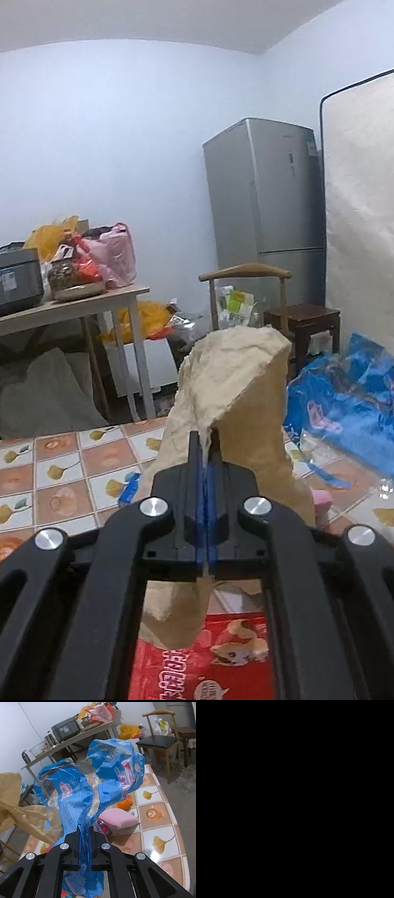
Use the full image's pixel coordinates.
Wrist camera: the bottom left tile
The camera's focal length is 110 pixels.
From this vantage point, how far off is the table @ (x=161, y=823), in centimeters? Approx. 26.9 centimeters
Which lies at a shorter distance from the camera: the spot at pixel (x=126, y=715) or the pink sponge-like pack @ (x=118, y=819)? The pink sponge-like pack @ (x=118, y=819)
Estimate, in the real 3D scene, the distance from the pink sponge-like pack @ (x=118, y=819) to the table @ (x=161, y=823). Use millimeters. Approx. 127 millimeters
